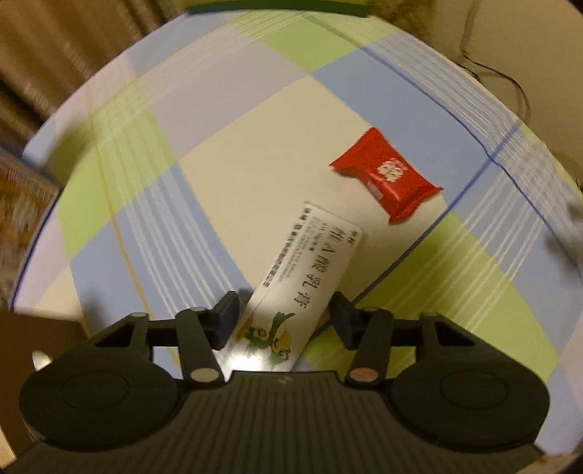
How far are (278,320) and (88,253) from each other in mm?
186

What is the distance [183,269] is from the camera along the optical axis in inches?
7.19

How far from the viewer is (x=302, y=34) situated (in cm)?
25.0

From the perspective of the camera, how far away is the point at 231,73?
0.24 metres

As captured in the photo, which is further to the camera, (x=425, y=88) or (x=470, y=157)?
(x=425, y=88)

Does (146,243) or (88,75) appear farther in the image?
(88,75)

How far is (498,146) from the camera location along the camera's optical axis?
0.18 meters

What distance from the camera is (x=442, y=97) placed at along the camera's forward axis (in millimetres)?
202

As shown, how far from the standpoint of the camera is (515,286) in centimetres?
14.6

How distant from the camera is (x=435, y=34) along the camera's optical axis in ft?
1.79

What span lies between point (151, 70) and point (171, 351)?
12.41 inches

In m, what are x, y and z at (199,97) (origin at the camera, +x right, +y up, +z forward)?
(-0.084, 0.131, 0.235)

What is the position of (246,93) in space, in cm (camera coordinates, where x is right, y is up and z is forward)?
(-3.5, 12.7, 22.7)

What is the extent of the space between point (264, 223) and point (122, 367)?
14.0 centimetres

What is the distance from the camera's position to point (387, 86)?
0.21m

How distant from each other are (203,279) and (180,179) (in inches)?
3.35

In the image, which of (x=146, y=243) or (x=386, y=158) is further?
(x=146, y=243)
